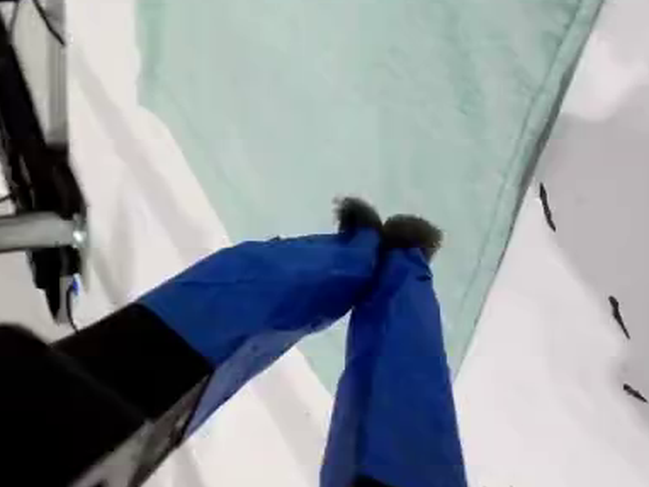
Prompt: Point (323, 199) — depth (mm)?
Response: 299 millimeters

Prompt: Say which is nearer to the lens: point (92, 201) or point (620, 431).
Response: point (620, 431)

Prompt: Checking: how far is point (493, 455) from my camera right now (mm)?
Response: 223 millimeters

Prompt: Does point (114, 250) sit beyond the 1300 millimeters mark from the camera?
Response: nope

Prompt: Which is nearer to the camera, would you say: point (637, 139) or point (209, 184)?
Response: point (637, 139)

